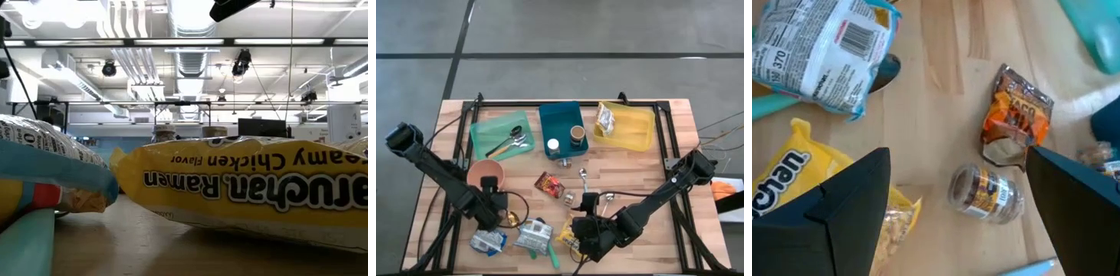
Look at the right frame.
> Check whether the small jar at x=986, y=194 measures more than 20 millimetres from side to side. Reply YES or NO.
YES.
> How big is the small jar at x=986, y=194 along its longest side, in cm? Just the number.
6.6
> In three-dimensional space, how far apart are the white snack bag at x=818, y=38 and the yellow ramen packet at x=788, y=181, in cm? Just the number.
10.2
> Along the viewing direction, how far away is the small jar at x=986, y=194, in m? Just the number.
0.234
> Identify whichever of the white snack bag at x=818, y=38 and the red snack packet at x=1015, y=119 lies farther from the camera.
red snack packet
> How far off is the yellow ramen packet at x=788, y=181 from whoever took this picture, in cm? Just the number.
18.3
